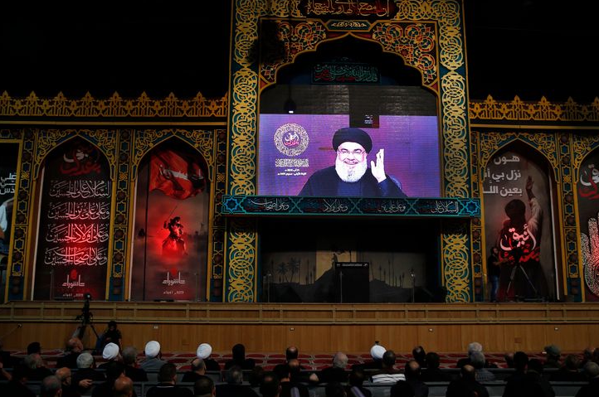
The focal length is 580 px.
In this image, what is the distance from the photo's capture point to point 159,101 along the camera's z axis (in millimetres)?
13230

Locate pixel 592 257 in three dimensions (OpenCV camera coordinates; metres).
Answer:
(6.74, 1.35, 13.39)

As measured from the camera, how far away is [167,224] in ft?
44.1

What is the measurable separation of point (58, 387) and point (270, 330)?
6373 mm

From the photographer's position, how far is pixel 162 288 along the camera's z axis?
13.1 meters

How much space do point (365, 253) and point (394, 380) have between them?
843cm

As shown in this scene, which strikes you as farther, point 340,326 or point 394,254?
point 394,254

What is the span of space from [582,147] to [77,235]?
11.8 m

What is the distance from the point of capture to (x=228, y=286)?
12.1 metres

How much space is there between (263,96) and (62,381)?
9616 mm

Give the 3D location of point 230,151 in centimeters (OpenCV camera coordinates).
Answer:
(-151, -103, 1270)

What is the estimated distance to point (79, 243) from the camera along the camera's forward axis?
13.1 m

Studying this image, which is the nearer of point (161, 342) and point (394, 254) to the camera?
point (161, 342)

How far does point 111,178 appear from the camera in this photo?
1304 centimetres

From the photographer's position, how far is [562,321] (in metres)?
10.1

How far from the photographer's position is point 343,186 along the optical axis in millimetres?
12548

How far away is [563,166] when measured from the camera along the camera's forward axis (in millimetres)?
13449

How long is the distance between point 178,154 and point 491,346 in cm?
805

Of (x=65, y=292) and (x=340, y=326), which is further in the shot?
(x=65, y=292)

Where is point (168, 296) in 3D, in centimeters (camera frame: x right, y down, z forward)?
(-297, 221, 1308)

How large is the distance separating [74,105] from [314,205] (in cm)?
590
